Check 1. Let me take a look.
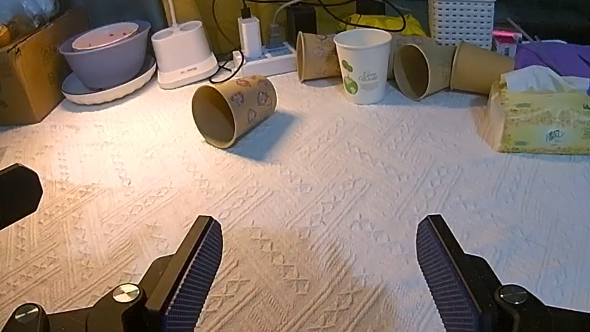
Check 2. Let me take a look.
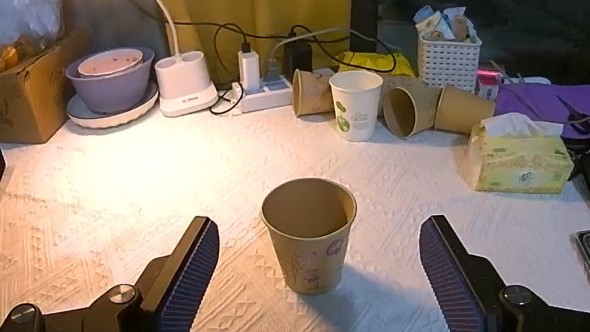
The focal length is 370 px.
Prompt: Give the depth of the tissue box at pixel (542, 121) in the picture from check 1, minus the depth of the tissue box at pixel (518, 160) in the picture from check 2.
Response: -50 mm.

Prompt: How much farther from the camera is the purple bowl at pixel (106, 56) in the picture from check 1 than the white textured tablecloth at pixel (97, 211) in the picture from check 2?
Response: 109 mm.

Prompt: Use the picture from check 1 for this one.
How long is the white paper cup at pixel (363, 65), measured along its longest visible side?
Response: 100 mm.

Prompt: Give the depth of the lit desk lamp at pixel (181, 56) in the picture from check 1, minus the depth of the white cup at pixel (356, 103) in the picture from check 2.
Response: 89 mm.

